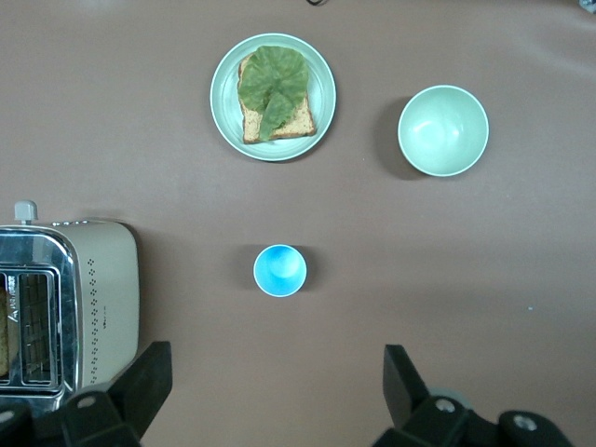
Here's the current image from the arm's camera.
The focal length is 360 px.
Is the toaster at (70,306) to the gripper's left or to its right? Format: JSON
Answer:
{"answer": "left"}
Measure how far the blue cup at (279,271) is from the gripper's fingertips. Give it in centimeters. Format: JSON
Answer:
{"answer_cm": 42.8}
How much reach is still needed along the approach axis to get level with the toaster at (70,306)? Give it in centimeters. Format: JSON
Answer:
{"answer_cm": 26.5}
